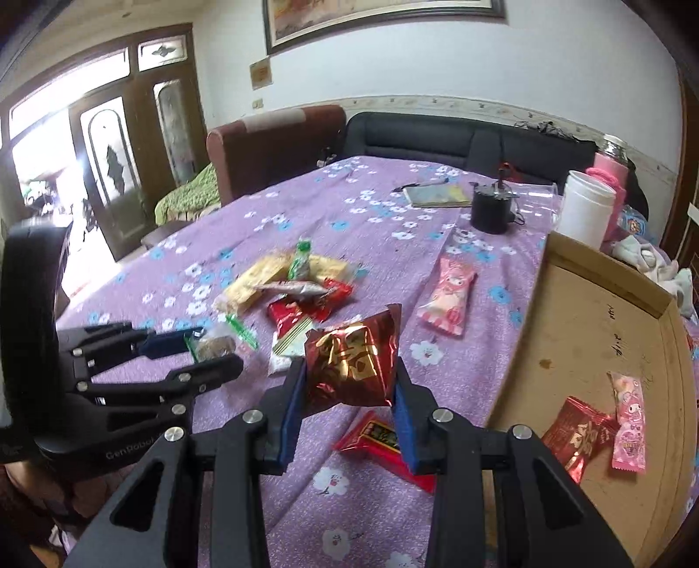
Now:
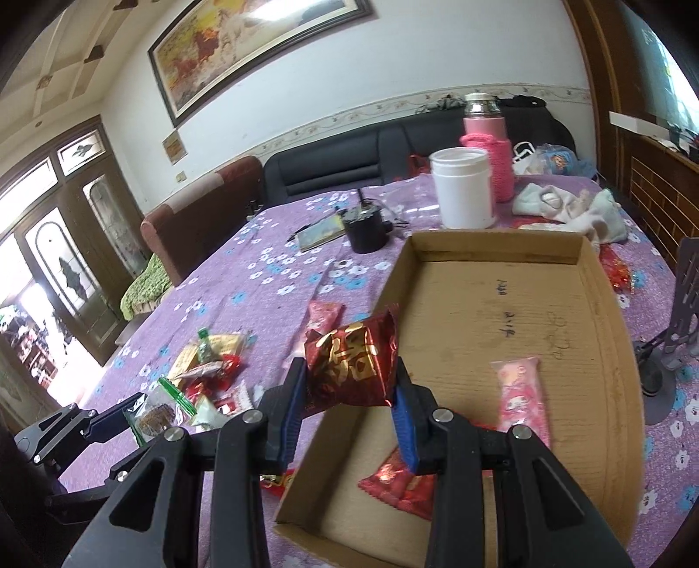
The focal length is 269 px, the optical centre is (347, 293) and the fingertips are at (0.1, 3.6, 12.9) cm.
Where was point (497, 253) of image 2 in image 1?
[609, 282]
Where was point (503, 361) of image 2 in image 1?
[617, 373]
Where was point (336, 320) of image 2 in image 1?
[470, 284]
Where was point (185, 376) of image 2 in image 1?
[271, 288]
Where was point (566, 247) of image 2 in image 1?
[658, 301]
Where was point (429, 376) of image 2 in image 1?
[564, 367]
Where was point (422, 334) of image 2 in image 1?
[555, 327]
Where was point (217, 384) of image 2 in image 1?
[312, 312]
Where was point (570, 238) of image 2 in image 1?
[663, 295]
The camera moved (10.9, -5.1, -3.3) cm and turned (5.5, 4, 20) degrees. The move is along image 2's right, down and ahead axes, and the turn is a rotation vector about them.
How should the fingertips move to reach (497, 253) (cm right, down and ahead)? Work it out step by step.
Same point in image 1: (609, 282)
Lens distortion: too large to triangulate
Depth ≈ 25.6 cm
Right of the camera ≈ 16.3 cm
Down from the camera ≈ -4.4 cm
Offset = (right, down, depth) - fingertips = (16.3, -4.4, 25.6) - (0.1, 3.6, 12.9) = (16.2, -8.0, 12.7) cm
If I closed now, would that point be between the fingertips? no
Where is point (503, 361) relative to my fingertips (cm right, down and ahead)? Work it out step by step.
Same point in image 1: (617, 373)
Lens distortion: too large to triangulate
Depth ≈ 17.8 cm
Right of the camera ≈ 12.1 cm
Down from the camera ≈ 5.2 cm
Offset = (right, down, depth) - fingertips = (12.1, 5.2, 17.8) - (0.1, 3.6, 12.9) = (12.0, 1.6, 4.9) cm
If I closed now, would that point be between the fingertips? no
